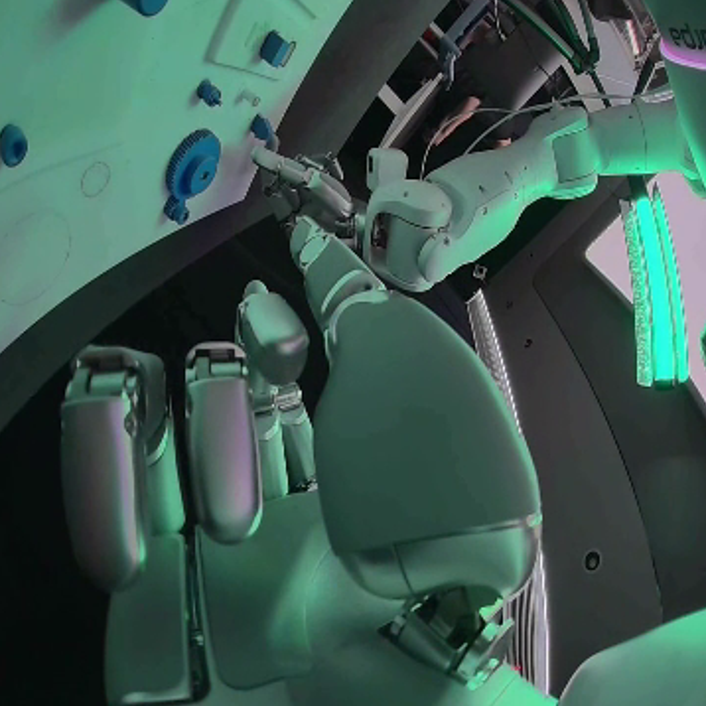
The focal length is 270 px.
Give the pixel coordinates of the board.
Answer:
[24,121]

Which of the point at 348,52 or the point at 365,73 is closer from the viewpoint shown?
the point at 348,52

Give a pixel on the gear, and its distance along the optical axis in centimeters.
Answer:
[194, 168], 18.3 centimeters

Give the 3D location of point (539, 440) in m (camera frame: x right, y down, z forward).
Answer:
(1.085, 0.415, 1.316)

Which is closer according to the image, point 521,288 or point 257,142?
point 257,142

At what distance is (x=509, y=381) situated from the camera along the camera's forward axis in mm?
1704

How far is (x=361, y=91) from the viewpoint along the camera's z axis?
18.18 inches

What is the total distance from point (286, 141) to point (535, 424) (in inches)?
66.97

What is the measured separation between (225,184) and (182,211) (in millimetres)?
98

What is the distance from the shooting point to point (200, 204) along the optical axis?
26.0 centimetres

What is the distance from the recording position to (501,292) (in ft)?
7.539

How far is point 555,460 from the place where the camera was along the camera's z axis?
118.3cm

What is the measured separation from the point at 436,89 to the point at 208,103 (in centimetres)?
161.5

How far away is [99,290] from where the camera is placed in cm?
18.1

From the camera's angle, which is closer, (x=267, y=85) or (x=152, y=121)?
(x=152, y=121)

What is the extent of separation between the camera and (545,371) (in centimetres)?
151.7

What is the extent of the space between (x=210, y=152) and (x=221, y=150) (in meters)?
0.043

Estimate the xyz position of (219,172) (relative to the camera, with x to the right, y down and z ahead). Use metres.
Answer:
(-0.152, -0.167, 0.254)

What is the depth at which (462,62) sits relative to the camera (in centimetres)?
104.5
